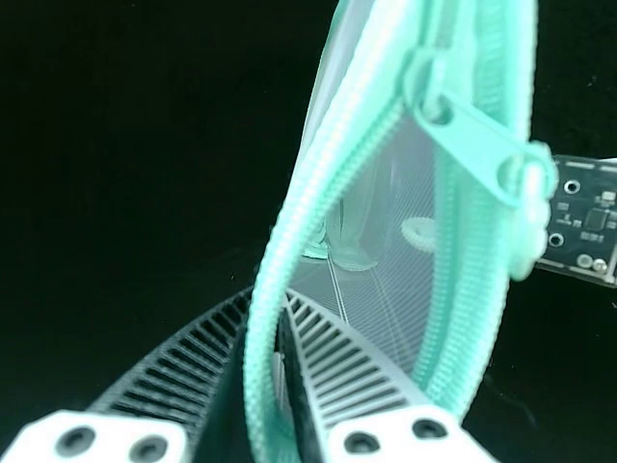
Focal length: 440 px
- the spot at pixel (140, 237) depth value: 29 centimetres
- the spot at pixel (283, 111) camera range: 27 centimetres
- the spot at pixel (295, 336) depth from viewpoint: 11 centimetres
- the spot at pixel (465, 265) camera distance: 10 centimetres
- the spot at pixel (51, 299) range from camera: 30 centimetres
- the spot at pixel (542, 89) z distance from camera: 24 centimetres
